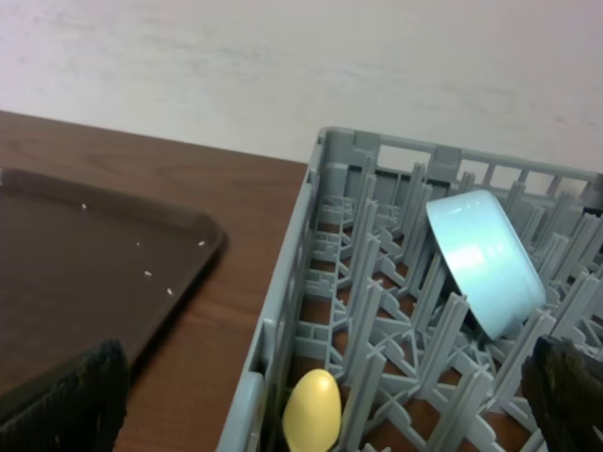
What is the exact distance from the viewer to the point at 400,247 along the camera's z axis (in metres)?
0.42

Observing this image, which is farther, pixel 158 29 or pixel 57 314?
pixel 158 29

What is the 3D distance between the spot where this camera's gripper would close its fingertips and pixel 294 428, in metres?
0.15

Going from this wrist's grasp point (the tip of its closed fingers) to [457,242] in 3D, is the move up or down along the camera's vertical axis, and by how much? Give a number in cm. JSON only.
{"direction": "up", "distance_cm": 2.3}

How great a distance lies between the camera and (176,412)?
25.8 cm

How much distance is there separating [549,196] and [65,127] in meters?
0.67

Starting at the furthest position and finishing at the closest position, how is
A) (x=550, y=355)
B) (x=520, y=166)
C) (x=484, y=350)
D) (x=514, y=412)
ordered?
(x=520, y=166) > (x=484, y=350) > (x=514, y=412) > (x=550, y=355)

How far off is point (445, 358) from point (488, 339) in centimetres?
7.3

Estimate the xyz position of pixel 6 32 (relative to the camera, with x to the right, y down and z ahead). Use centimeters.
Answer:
(-40.8, -27.0, 58.0)

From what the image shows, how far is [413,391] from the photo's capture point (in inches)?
10.73

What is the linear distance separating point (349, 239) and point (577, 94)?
385 millimetres

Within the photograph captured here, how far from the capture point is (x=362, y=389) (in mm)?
204

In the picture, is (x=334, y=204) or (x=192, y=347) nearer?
(x=192, y=347)

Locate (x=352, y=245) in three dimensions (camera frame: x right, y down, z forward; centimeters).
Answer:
(5.2, 2.0, 41.3)

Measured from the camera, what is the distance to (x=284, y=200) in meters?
0.51

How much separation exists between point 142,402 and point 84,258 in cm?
16.5

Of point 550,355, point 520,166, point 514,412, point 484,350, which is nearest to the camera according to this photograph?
point 550,355

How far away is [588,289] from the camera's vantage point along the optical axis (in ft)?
0.92

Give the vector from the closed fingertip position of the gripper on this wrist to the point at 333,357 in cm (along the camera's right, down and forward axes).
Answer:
(1.9, 5.9, 19.4)

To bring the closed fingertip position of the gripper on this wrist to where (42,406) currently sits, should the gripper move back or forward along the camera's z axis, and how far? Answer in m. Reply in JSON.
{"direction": "back", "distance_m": 0.028}

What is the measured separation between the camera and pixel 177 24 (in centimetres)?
54.5

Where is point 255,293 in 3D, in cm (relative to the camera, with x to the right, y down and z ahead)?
(-4.0, 5.9, 36.1)

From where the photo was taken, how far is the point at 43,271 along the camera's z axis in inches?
13.70

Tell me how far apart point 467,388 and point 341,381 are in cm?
9.8

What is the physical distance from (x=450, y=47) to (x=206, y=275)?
16.49 inches

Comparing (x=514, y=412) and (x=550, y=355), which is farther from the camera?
(x=514, y=412)

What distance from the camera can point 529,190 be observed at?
47.7 centimetres
